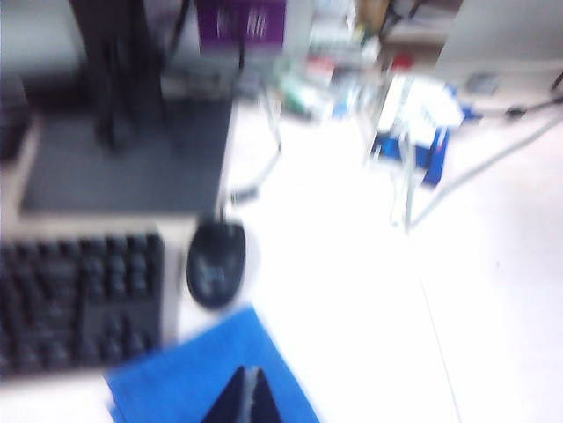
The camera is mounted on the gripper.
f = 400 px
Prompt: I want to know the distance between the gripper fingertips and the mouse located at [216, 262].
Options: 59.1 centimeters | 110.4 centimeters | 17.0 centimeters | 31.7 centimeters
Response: 31.7 centimeters

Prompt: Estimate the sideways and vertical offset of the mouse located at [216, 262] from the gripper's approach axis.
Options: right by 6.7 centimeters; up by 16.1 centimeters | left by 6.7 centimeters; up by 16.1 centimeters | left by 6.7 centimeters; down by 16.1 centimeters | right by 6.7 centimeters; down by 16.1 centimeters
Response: left by 6.7 centimeters; down by 16.1 centimeters

